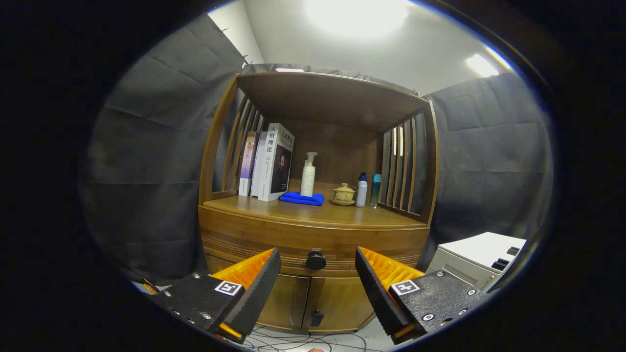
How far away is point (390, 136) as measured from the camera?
607 millimetres

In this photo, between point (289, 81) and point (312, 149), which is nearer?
point (289, 81)

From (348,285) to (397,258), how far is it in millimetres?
125

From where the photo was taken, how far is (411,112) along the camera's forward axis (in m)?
0.396

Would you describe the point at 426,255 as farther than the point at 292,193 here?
Yes

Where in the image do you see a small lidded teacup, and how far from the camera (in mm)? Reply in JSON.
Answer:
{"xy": [343, 194], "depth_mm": 511}

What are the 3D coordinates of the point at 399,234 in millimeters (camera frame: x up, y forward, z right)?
(-124, 283, 171)

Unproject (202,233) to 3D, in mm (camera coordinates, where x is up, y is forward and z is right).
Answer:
(-124, 259, -243)

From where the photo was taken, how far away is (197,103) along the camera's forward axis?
28.34 inches

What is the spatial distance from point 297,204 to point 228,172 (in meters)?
0.225

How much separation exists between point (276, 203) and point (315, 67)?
134.5cm

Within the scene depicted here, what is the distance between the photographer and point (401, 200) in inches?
17.81

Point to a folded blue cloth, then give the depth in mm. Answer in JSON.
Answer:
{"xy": [301, 197], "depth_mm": 479}

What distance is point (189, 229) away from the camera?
2.318 ft

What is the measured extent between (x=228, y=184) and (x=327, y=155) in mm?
395

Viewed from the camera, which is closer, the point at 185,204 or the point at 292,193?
the point at 292,193

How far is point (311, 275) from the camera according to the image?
26.8 centimetres

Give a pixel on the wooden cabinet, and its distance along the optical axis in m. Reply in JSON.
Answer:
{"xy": [313, 234], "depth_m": 0.274}

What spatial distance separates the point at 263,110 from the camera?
1.748 feet

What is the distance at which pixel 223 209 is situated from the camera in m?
0.276

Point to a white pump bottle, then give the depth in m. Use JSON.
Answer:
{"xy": [307, 174], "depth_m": 0.528}
